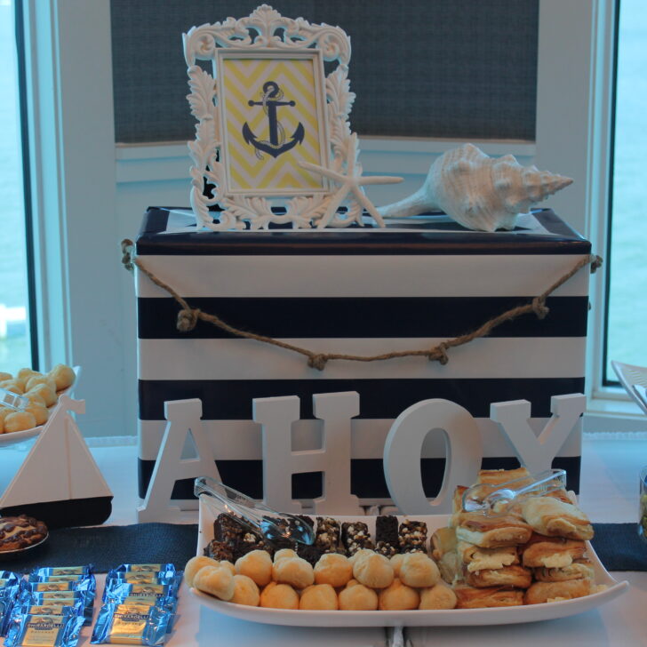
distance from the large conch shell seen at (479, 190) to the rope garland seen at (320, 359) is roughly 0.3 m
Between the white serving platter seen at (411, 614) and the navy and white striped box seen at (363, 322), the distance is 0.4 m.
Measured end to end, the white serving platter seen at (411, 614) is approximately 0.4 m.
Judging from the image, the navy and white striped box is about 0.5 m long.
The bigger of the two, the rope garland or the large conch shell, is the rope garland.
